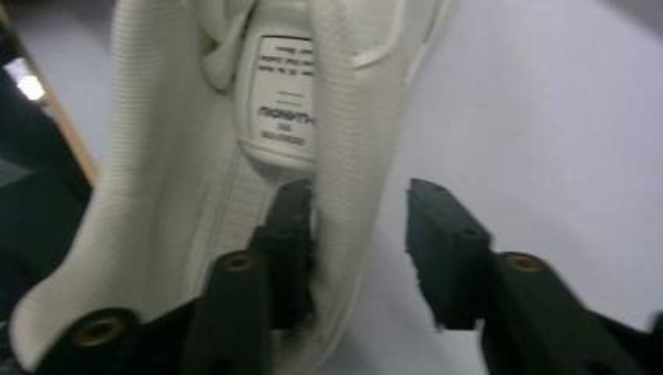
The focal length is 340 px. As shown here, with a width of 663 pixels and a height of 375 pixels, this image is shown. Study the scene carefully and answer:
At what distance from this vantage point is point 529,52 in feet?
0.540

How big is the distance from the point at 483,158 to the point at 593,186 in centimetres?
4.6

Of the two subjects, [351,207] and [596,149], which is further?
[596,149]

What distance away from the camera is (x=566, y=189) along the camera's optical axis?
5.83 inches

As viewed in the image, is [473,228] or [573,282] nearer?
[473,228]

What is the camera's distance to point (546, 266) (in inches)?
2.72

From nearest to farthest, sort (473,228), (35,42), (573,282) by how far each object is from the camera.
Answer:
(473,228) → (573,282) → (35,42)

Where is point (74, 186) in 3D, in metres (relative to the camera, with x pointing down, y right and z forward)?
(-0.001, -0.204, 0.269)

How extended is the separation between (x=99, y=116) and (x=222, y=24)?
112 millimetres

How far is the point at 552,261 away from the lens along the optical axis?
0.469 feet

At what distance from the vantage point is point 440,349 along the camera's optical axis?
0.143m

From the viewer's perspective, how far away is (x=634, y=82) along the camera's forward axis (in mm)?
153

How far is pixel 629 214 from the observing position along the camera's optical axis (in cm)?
14.2

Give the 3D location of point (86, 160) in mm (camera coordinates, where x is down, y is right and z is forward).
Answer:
(-16, -137, 190)

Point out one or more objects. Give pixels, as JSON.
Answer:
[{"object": "size label", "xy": [285, 102]}, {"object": "collar wall", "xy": [352, 157]}]

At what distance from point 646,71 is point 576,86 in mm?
30

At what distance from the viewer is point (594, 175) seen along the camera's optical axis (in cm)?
14.7

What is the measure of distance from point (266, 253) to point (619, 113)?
0.559 ft
